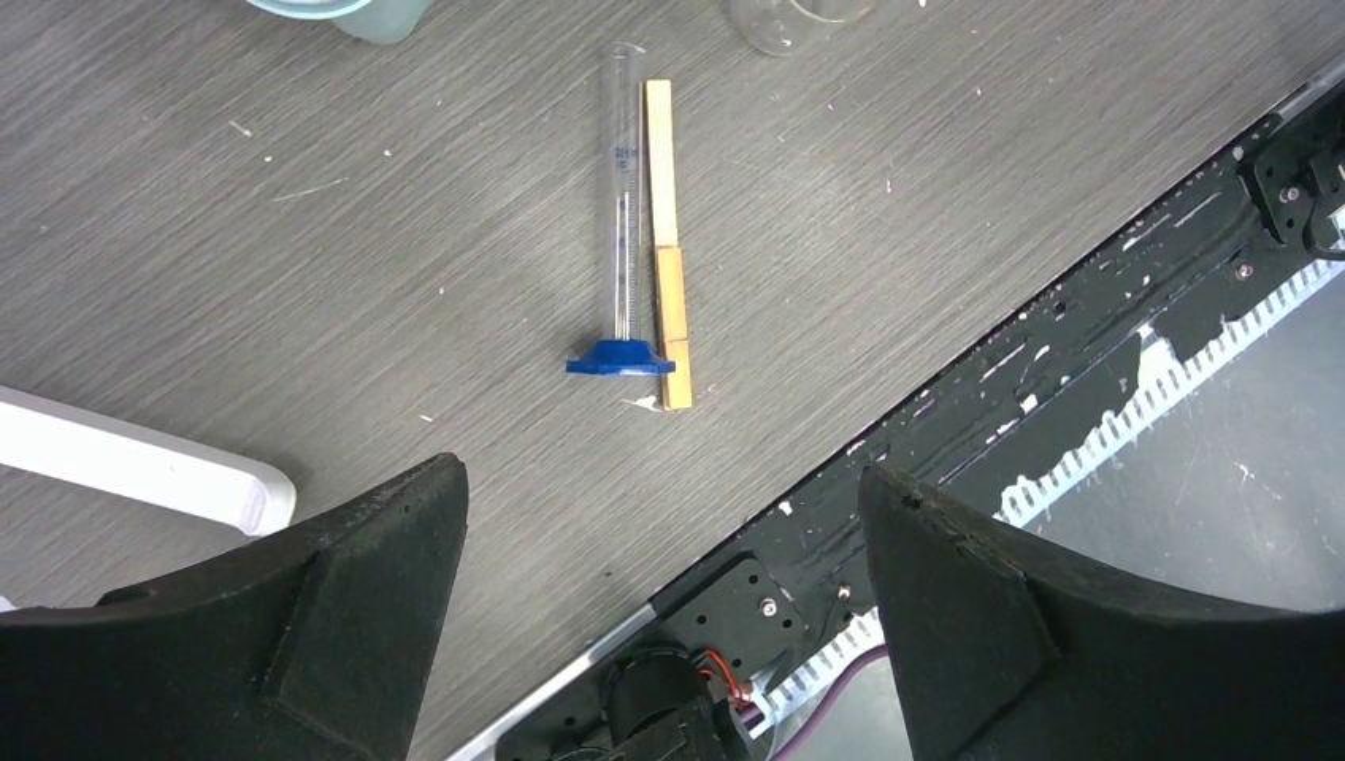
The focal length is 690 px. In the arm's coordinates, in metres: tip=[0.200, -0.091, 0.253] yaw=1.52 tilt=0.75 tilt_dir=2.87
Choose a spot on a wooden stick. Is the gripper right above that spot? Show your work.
Wooden stick: pixel (679, 395)
Where the gripper would land: (588, 363)
Gap right in the picture ≈ 0.052 m
Gap up in the picture ≈ -0.022 m
Picture right, in the arm's axes = (cos(yaw), sin(yaw)) = (cos(1.52), sin(1.52)) = (0.051, 0.999)
Picture up, in the arm's axes = (-sin(yaw), cos(yaw)) = (-0.999, 0.051)
Move = gap right × picture right + gap up × picture up = 0.052 × (0.051, 0.999) + (-0.022) × (-0.999, 0.051) = (0.025, 0.051) m
Target = tip + move = (0.200, -0.091) + (0.025, 0.051) = (0.225, -0.040) m
Length of the move = √(0.025² + 0.051²) = 0.057 m
Lined up (within 0.02 m)? 0.057 ≥ 0.02, so no
